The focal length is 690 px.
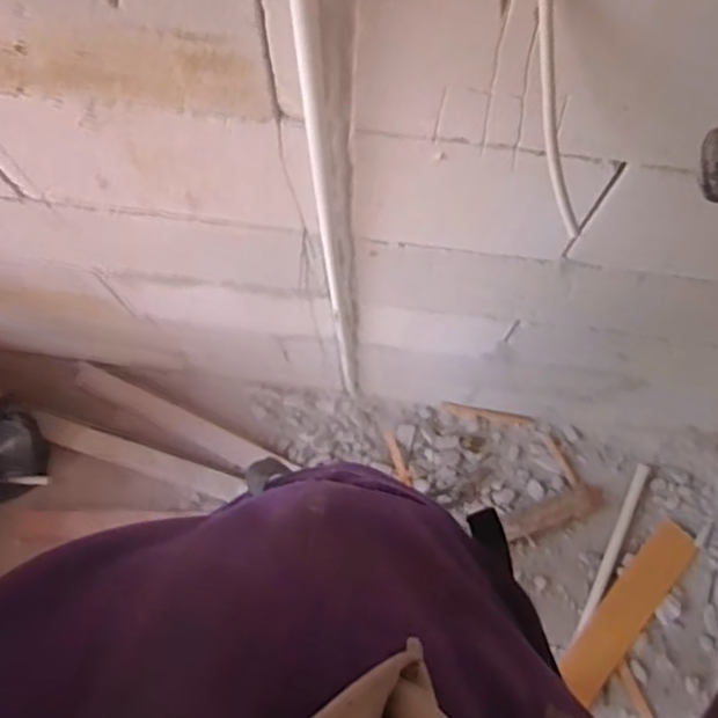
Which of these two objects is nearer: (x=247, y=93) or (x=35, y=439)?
(x=247, y=93)

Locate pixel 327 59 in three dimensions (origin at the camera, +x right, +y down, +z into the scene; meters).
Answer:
(-0.024, -0.229, 0.528)

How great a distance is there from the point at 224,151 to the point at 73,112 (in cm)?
13.2

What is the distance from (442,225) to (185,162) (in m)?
0.270

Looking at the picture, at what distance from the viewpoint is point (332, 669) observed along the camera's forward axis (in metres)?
0.277

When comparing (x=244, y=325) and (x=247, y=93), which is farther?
(x=244, y=325)

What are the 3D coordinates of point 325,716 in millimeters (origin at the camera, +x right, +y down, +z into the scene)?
(-11, 117, 227)

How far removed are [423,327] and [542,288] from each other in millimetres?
303

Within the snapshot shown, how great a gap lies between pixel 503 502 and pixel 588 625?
282 millimetres

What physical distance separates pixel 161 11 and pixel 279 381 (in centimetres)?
97.6

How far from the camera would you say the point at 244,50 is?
504 mm

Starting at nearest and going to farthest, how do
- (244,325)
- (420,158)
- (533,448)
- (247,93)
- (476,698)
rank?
(476,698) → (247,93) → (420,158) → (244,325) → (533,448)

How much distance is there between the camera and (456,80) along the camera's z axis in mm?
511

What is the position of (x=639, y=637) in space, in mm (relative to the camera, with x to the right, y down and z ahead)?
(536, 532, 1321)

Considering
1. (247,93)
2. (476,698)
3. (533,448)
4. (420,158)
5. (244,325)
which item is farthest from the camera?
(533,448)

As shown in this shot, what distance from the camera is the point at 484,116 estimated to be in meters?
0.547

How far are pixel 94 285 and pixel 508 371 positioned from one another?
685 mm

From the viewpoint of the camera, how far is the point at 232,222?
78.6 centimetres

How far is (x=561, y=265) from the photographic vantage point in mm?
768

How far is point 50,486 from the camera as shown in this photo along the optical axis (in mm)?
1443

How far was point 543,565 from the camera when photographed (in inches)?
55.43

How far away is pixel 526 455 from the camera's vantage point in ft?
4.847

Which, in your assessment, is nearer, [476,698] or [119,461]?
[476,698]
